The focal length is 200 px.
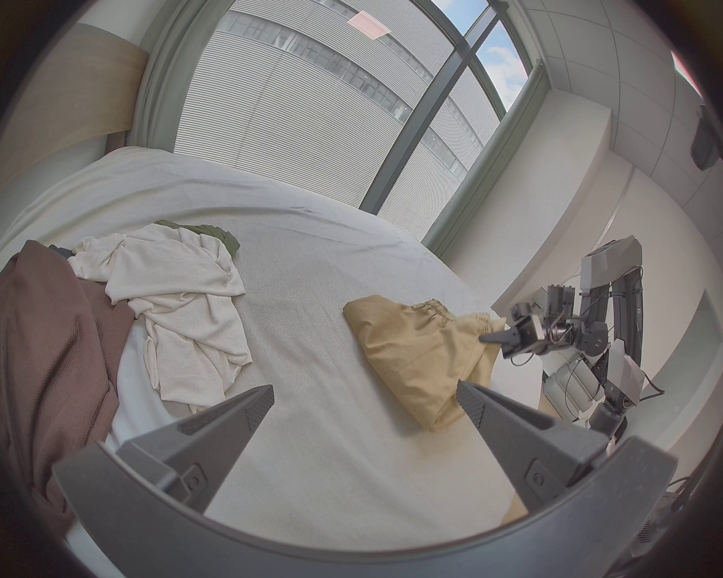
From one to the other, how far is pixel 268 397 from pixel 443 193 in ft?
6.47

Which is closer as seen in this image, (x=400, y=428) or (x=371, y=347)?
(x=400, y=428)

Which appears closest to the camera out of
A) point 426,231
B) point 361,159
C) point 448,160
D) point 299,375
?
point 299,375

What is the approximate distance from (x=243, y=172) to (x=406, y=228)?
1.36 meters

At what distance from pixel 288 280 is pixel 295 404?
22.5 cm

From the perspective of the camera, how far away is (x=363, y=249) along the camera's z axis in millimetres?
670

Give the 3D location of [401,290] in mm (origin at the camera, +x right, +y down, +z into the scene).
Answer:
(118, 3, 564)

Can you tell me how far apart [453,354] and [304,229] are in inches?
19.95

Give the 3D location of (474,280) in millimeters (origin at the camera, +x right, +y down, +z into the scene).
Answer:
(1149, -97, 1823)

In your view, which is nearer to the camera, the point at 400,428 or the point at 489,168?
the point at 400,428

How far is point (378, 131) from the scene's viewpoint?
111.7 cm

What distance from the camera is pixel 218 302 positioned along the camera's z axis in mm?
203

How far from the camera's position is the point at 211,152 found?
0.74 m

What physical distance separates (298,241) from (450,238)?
5.805 feet

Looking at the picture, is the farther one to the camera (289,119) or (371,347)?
(289,119)

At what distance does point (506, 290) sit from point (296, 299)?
200.1 cm

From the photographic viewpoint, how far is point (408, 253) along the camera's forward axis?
3.152ft

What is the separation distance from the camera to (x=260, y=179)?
2.637ft

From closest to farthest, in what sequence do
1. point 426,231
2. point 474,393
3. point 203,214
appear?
1. point 474,393
2. point 203,214
3. point 426,231

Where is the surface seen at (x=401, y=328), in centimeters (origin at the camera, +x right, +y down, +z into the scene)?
(7.0, 6.9, 34.0)

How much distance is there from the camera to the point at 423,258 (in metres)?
1.07

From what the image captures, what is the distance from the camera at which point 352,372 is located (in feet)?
0.88

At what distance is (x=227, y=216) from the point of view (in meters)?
0.40
